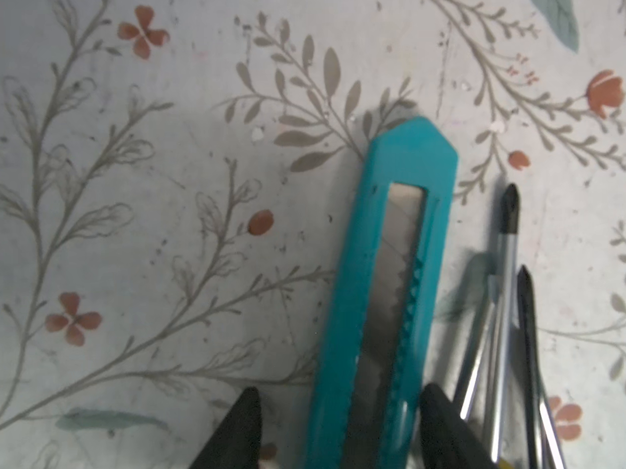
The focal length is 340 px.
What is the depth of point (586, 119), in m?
0.097
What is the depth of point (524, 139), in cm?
9.6
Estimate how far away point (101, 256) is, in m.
0.092
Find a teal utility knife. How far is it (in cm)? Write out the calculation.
Location: (387, 275)
Endpoints: (331, 309), (429, 329)
Span in the image = sqrt((429 - 331)**2 + (329 - 309)**2) = 100 px
True span ~ 2.6 cm
Depth = focal length * true span / span in the image = 340 * 2.6 / 100 = 8.8 cm
